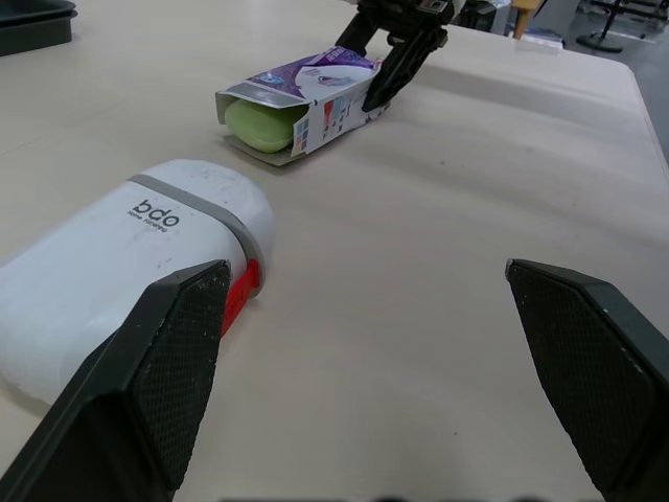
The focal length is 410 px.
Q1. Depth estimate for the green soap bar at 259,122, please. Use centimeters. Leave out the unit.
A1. 26.4

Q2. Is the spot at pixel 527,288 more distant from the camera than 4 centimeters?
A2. yes

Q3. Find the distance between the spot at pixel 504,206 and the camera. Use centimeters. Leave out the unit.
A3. 26.5

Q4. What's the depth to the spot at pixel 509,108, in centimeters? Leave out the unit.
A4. 41.1

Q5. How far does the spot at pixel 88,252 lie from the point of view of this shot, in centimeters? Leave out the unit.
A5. 14.3

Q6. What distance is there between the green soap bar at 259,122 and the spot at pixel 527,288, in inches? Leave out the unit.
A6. 8.4

